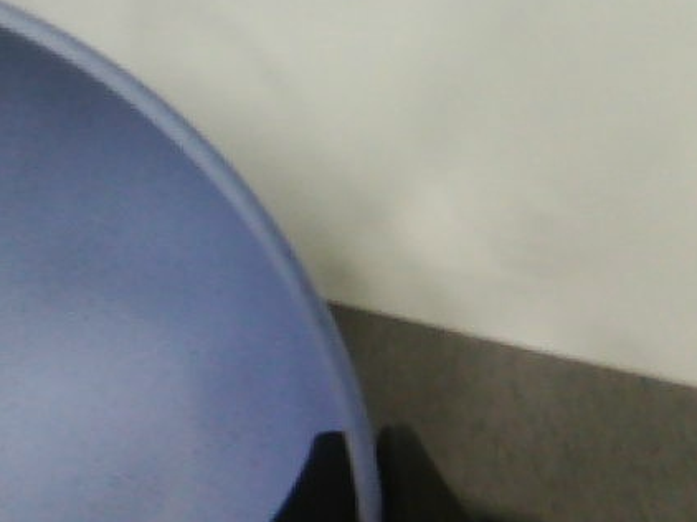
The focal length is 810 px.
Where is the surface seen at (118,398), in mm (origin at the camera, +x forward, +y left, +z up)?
(155, 44, -26)

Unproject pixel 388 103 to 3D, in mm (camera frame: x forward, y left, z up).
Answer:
(370, -19, 72)

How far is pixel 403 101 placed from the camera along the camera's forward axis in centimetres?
36.7

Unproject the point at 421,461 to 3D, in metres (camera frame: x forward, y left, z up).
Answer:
(0.103, -0.009, -0.026)

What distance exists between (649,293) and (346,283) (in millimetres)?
164

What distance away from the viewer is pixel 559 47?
331 mm

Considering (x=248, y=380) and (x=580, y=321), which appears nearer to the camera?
(x=248, y=380)

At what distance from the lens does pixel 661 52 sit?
0.32 meters

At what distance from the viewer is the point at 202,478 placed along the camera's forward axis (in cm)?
14.8

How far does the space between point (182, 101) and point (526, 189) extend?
0.17 metres

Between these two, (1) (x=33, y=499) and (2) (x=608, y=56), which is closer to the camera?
(1) (x=33, y=499)

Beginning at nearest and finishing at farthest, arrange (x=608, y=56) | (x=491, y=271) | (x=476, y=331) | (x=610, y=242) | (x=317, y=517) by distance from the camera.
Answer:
(x=317, y=517), (x=608, y=56), (x=610, y=242), (x=491, y=271), (x=476, y=331)

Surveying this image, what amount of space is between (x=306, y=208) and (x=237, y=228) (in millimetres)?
295

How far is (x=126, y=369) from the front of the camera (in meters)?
0.15

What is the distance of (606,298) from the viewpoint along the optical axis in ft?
1.37

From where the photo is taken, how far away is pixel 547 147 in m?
0.36

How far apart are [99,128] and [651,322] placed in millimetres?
356

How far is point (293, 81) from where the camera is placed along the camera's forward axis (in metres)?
0.38

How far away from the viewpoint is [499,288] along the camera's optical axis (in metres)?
0.43

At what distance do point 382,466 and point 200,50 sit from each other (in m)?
0.31

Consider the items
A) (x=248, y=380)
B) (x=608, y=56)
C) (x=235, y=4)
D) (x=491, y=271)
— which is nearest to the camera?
(x=248, y=380)

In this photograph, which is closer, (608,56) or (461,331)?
(608,56)

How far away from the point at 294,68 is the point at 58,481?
0.25 m
